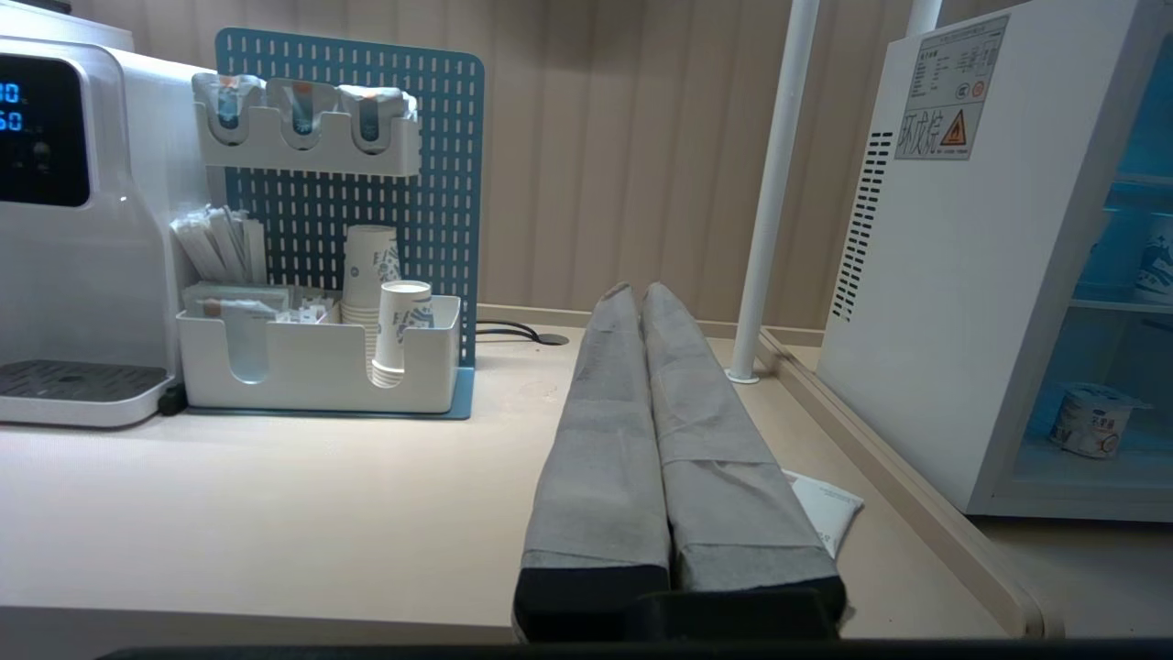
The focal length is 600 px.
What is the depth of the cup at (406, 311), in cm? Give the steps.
Physical span: about 9.7 cm
Edge pixels: (401, 369), (409, 280)
Span in the image = sqrt((409 - 401)^2 + (369 - 280)^2) = 89 px
Distance from the camera = focal length * physical span / span in the image = 600 * 9.7 / 89 = 65.4 cm
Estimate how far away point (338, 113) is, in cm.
60.7
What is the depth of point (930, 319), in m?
0.61
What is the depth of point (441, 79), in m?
0.70
